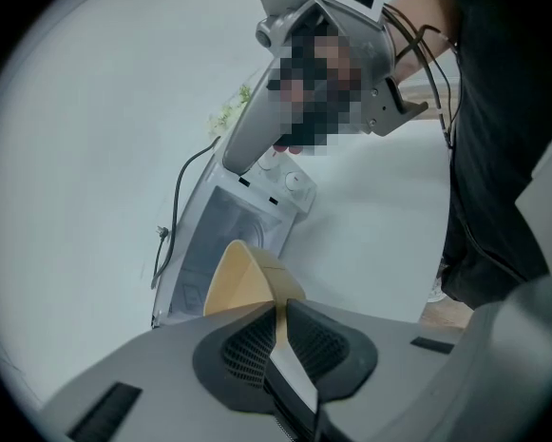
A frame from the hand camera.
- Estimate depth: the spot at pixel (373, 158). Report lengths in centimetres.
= 28.8
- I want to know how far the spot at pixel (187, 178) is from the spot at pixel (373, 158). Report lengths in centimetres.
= 58.3
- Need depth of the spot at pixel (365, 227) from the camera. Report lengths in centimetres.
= 26.1
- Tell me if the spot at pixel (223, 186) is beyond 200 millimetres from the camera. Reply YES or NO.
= YES.
